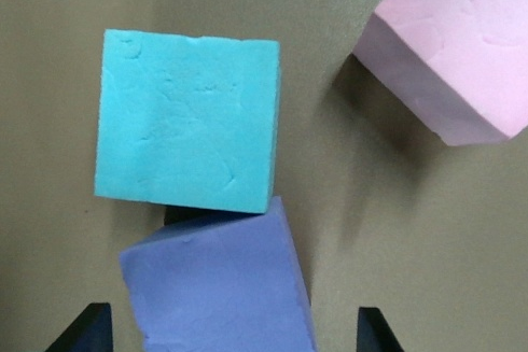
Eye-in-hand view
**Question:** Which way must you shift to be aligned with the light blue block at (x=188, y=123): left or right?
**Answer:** left

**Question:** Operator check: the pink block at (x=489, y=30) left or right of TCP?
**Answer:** right

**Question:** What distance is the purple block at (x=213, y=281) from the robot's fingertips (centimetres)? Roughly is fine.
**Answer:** 3 centimetres

